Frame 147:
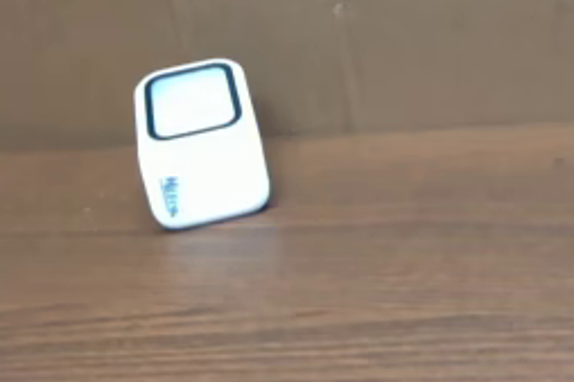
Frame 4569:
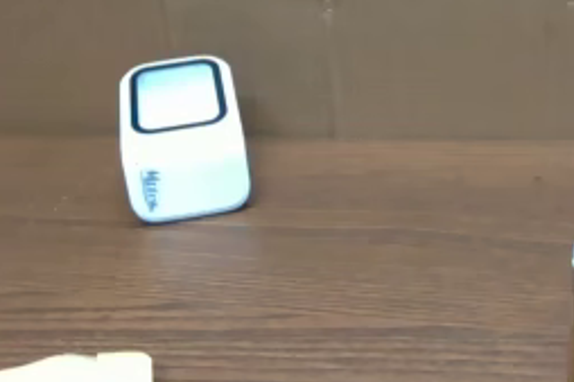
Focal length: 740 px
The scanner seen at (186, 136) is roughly 0.090 m across.
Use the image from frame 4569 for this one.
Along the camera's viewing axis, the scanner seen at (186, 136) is 0.533 m out.
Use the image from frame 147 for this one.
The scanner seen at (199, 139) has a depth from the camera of 0.535 m.
